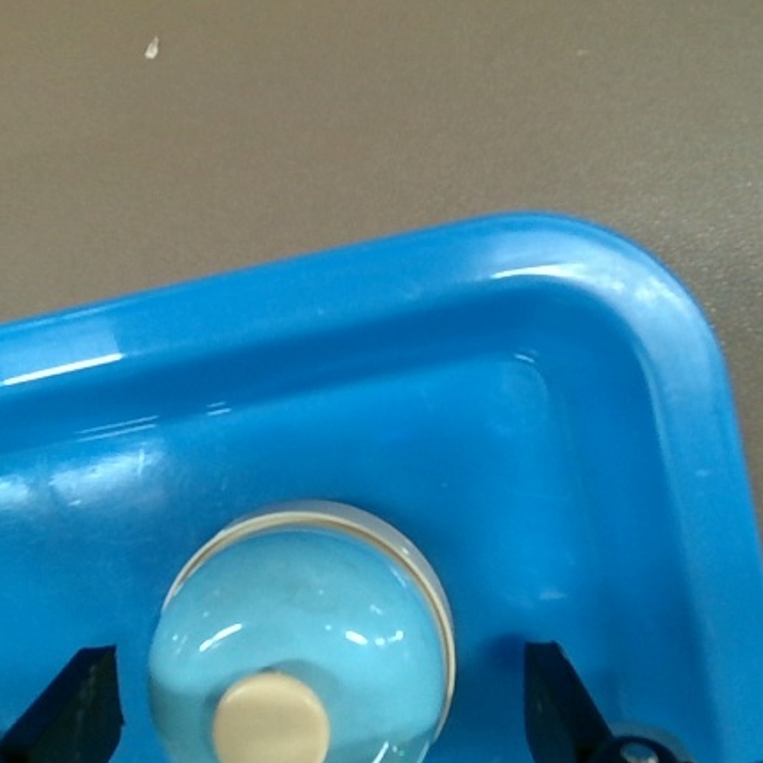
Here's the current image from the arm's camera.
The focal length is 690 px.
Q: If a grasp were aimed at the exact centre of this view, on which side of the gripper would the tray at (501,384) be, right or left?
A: right
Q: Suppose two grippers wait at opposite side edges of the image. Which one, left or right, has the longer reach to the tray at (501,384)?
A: left
